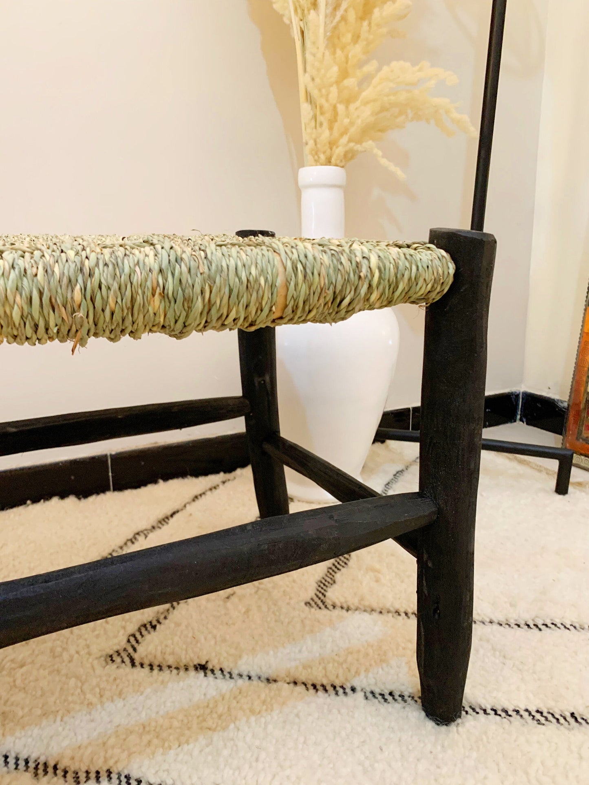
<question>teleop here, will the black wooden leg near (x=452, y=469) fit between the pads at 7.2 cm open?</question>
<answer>yes</answer>
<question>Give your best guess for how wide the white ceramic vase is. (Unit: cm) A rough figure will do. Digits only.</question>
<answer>16</answer>
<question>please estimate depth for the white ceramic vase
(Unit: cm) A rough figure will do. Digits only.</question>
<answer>87</answer>
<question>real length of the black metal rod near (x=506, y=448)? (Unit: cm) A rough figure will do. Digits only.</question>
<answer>29</answer>
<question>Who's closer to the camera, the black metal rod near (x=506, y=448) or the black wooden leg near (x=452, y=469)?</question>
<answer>black wooden leg</answer>
